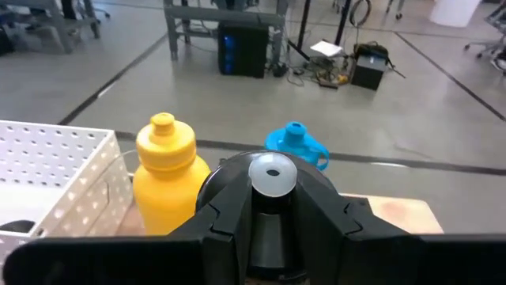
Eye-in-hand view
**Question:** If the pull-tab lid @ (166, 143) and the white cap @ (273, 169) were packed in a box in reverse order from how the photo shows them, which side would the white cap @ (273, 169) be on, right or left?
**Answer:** left

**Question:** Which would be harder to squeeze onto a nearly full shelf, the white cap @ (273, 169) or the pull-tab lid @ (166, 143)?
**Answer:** the pull-tab lid

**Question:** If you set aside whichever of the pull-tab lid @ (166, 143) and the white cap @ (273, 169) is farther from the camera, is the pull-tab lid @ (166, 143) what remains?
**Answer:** no

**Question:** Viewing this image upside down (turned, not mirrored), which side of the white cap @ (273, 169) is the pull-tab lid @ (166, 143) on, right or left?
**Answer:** right

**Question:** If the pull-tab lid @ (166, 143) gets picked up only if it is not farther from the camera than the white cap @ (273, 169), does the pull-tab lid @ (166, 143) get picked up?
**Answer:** no

